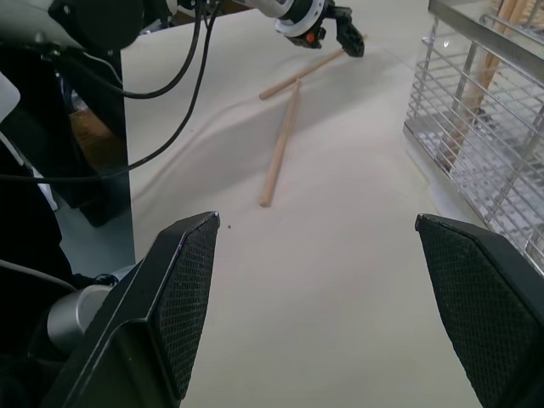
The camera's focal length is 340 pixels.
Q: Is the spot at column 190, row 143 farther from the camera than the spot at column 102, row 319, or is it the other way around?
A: The spot at column 190, row 143.
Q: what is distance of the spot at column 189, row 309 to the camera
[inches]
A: ~2.9 in.
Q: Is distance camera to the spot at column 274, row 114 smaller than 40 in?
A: Yep.
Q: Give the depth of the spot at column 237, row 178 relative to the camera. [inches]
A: ~13.9 in.
